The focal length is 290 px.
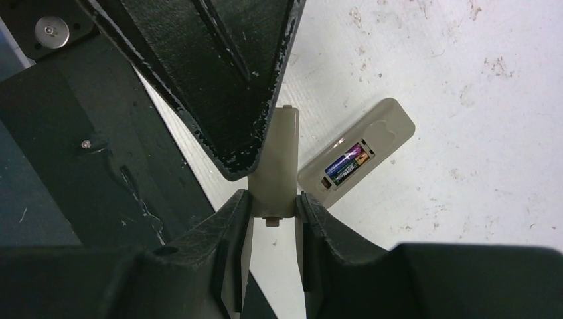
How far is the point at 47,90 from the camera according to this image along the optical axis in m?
0.28

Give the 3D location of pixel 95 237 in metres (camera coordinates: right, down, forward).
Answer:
(-0.187, 0.080, 0.291)

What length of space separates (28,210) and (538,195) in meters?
0.56

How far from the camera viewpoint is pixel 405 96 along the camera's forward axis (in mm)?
312

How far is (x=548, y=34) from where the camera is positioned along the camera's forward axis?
321mm

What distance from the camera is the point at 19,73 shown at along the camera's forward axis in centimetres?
27.2

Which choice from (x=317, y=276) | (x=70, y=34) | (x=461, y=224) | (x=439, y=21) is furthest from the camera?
(x=461, y=224)

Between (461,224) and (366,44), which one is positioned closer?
(366,44)

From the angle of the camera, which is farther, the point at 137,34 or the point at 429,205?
the point at 429,205

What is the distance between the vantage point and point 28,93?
0.27 meters

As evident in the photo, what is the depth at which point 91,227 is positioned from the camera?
289mm

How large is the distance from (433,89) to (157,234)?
33.3cm

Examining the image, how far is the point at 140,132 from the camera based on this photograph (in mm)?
289

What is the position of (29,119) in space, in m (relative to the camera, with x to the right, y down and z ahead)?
(-0.243, -0.039, 0.276)

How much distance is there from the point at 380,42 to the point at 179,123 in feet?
0.74

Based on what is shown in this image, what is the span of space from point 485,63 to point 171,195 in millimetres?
370

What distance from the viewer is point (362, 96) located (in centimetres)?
30.7

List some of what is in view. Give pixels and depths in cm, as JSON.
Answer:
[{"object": "remote control", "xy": [358, 153], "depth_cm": 29.1}]
